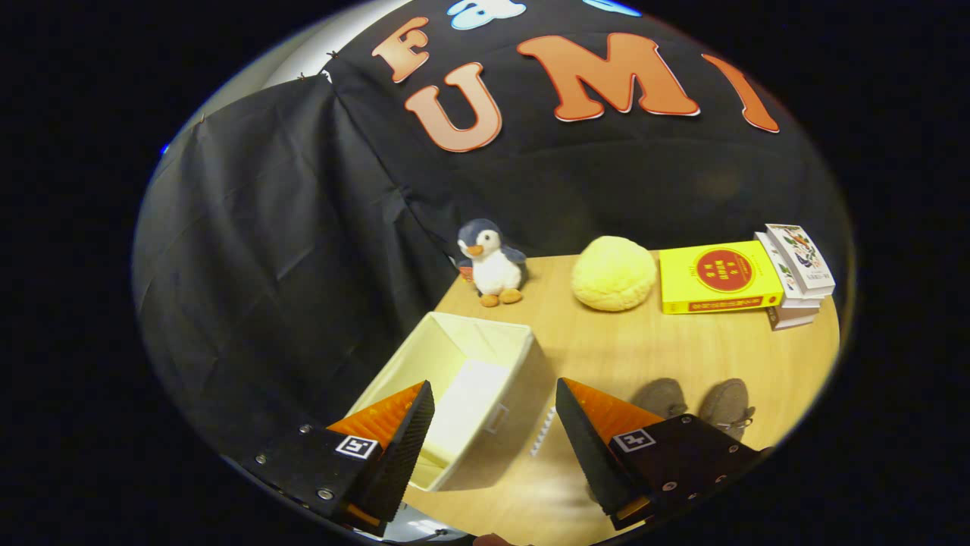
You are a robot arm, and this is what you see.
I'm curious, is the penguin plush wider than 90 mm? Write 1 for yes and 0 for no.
1

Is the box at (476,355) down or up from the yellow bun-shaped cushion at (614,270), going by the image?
down

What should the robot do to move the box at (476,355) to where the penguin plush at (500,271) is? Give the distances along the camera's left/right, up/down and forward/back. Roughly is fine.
47 mm to the right, 177 mm up, 124 mm forward

